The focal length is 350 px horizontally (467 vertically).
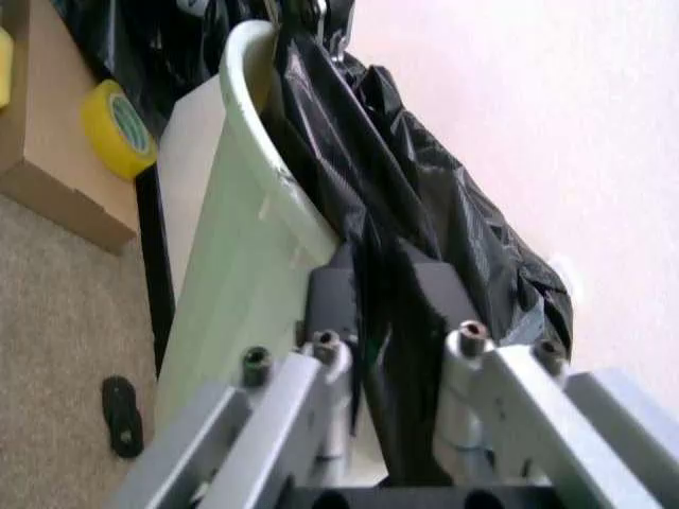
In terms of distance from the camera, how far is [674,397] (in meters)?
0.416

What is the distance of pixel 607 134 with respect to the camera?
526mm

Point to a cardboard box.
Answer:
(37, 137)

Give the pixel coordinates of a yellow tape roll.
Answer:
[118, 128]

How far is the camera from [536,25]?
611 millimetres

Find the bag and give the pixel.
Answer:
(387, 264)

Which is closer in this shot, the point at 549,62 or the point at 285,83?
the point at 285,83

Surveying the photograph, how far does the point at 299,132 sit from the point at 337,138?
1.8 centimetres

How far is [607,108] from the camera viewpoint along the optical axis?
537 mm

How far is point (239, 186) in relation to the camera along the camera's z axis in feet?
0.532

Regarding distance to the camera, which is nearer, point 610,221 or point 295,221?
point 295,221

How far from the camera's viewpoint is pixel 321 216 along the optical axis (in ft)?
0.473

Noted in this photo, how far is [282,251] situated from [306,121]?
1.81 inches

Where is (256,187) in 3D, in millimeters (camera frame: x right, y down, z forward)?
(-35, -24, 155)

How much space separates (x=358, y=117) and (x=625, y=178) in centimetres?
54.2

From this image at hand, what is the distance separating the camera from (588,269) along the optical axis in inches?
18.88

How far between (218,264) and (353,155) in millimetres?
80

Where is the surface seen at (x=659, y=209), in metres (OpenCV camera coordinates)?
(0.458, -0.051, 0.478)

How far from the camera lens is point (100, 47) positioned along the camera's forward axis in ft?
1.970
